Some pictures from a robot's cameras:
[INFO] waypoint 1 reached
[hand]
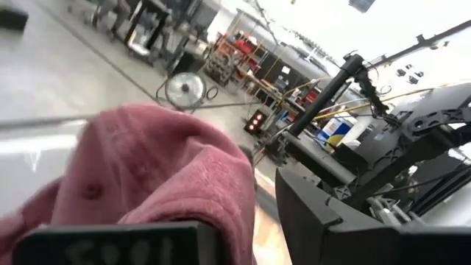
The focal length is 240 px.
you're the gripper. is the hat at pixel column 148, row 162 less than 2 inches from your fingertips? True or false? false
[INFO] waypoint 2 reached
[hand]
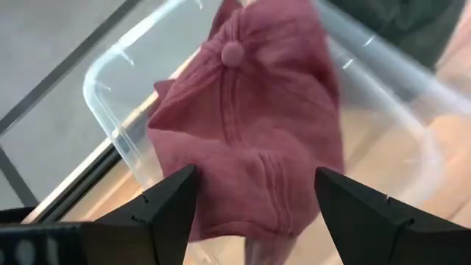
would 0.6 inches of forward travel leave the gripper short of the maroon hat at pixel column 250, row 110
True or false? true
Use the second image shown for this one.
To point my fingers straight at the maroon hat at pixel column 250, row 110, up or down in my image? up
